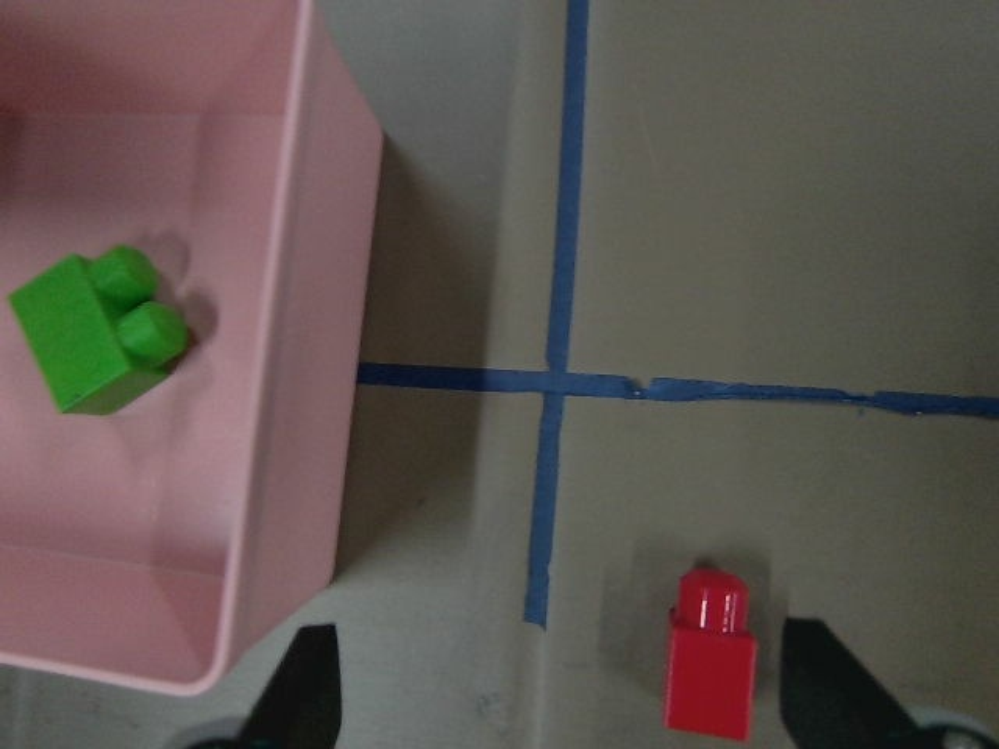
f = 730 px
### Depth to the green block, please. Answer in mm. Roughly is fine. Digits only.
274

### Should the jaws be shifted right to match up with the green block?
no

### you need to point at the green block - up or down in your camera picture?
up

